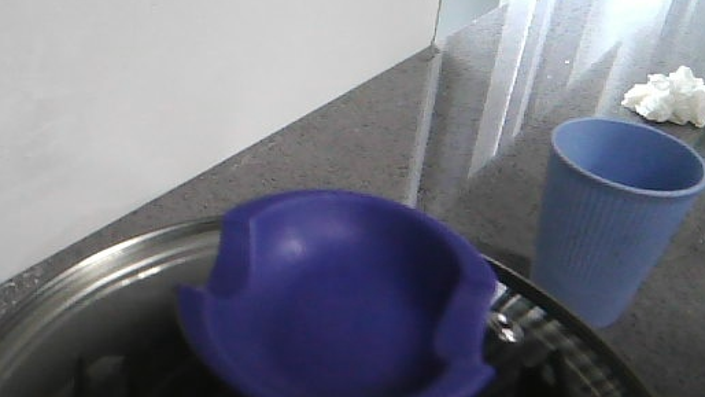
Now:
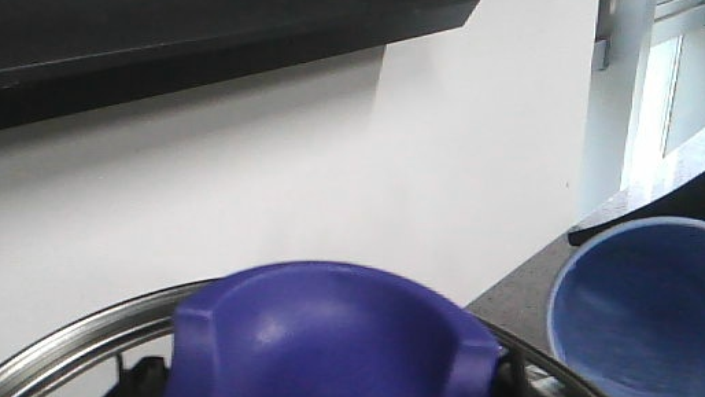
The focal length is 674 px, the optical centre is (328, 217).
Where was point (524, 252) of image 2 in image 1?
[371, 66]
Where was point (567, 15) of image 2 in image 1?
out of view
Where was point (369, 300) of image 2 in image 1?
moved
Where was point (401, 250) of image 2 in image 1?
[199, 30]
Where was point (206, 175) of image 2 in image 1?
out of view
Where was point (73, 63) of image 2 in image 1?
out of view
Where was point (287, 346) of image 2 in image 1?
moved
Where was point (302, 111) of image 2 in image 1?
out of view
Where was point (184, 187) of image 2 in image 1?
out of view
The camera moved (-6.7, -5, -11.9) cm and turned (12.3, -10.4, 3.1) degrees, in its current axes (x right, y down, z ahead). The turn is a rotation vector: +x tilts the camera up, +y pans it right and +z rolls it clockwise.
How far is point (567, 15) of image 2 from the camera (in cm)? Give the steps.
Same point in image 1: out of view, so can't triangulate
Depth by eye ≈ 69.9 cm
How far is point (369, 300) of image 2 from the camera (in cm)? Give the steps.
Same point in image 1: it moved, so can't triangulate
Depth by eye ≈ 12.3 cm
